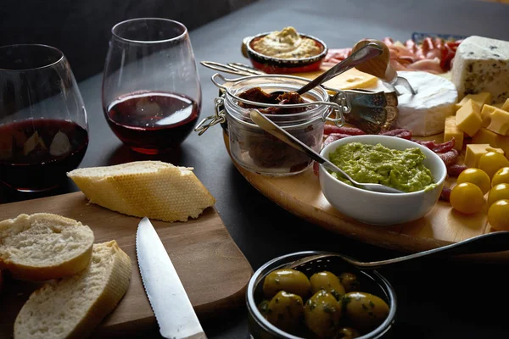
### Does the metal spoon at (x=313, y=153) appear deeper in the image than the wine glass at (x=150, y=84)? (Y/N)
N

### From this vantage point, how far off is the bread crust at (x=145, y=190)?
71.0 centimetres

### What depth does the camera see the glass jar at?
73.6 centimetres

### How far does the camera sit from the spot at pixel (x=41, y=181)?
74.5 centimetres

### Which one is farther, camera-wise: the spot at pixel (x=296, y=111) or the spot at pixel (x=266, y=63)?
the spot at pixel (x=266, y=63)

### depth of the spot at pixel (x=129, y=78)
79.5 centimetres

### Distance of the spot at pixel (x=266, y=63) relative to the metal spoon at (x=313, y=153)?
28.3 centimetres

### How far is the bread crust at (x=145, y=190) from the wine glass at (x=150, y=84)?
12.9 centimetres

